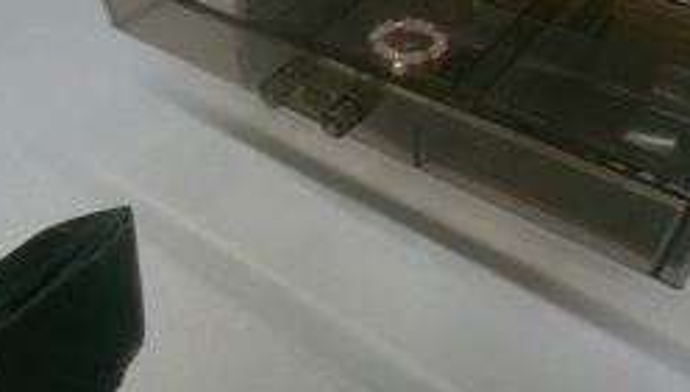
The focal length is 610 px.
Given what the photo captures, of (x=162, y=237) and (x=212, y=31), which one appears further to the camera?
(x=162, y=237)

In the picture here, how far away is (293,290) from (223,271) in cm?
3.1

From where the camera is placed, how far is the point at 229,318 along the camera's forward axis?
0.233 metres

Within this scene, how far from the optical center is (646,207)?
140mm

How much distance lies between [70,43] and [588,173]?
334mm

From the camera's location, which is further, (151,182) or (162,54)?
(162,54)

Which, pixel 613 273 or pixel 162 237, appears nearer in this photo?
pixel 613 273

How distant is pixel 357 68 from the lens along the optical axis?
0.174 metres

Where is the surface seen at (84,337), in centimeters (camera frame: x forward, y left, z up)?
(7.1, 3.0, -1.6)

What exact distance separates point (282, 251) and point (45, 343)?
0.189m

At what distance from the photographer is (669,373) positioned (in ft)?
0.671

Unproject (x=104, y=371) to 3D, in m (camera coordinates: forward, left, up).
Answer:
(0.076, 0.030, -0.022)

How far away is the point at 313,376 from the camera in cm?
21.4

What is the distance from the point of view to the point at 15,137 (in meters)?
0.316

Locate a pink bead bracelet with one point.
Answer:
(410, 43)

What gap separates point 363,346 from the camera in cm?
22.1

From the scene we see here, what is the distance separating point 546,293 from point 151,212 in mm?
172

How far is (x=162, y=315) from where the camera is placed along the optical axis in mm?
236
